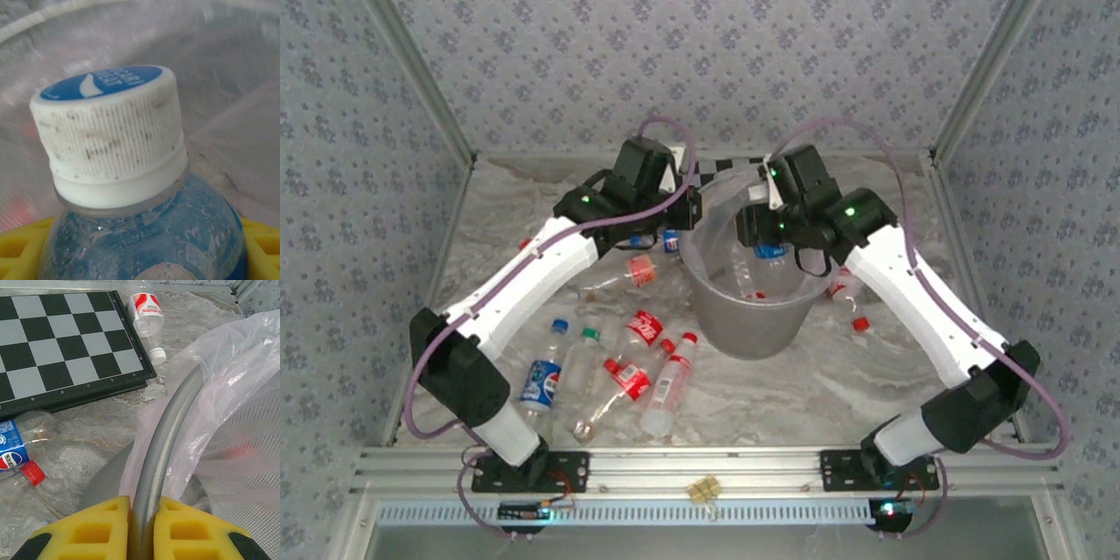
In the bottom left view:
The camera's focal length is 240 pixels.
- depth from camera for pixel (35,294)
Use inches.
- roughly 16.5 in
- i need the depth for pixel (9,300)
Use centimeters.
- roughly 33.8 cm
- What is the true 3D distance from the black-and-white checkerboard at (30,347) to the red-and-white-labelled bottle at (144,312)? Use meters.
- roughly 0.200 m
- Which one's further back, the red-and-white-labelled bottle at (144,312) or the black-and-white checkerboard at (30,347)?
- the red-and-white-labelled bottle
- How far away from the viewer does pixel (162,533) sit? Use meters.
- roughly 0.063 m
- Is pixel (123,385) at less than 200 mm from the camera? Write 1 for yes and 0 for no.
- 0
